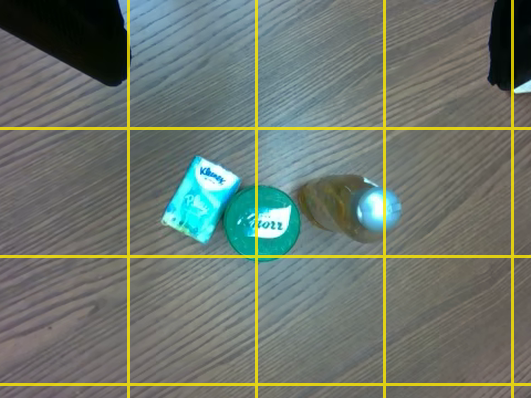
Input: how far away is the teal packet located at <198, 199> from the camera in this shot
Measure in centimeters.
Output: 34.6
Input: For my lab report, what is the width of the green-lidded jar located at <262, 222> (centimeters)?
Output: 6.4
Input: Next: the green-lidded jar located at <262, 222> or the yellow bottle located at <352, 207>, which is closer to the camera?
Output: yellow bottle
